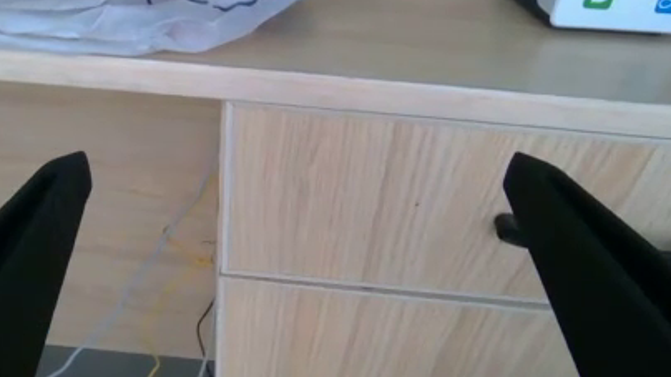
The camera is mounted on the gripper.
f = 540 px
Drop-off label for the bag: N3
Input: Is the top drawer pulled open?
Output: No, the top drawer is closed.
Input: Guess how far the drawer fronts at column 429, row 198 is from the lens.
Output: Approx. 0.306 meters.
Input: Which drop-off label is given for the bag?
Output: The drop-off label given for the bag is N3.
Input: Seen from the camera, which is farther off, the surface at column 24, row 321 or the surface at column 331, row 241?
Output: The surface at column 331, row 241.
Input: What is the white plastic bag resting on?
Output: The white plastic bag is resting on the wooden desktop.
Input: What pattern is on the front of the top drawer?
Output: Streaky wood grain
